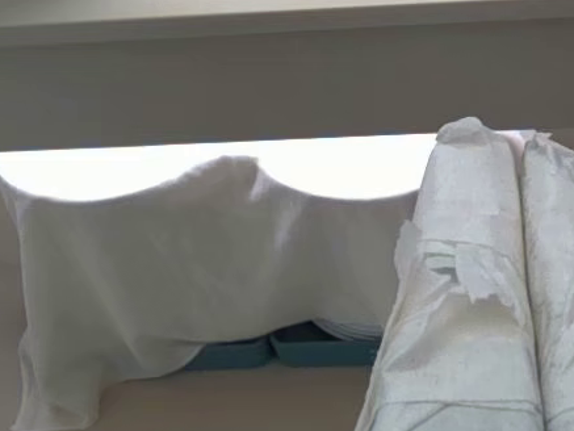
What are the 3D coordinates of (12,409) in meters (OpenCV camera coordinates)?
(-0.277, 0.201, 0.933)

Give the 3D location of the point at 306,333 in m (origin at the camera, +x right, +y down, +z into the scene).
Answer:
(0.024, 0.124, 0.899)

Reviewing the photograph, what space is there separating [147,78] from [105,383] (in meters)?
0.474

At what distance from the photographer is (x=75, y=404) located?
89.8 cm

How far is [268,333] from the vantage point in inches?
34.30

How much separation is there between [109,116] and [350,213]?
24.0 cm

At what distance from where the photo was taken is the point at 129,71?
21.11 inches

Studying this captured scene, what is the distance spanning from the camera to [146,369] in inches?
35.78

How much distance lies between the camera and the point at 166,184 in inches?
30.96

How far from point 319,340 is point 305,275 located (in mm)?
122

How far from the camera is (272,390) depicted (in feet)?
2.920

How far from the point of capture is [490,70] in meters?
0.497

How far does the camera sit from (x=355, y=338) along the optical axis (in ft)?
2.861

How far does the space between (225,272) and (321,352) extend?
14.8 cm

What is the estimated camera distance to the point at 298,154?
0.752m

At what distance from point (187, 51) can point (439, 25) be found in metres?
0.150

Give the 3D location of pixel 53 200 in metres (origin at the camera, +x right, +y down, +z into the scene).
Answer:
(-0.202, -0.013, 0.799)
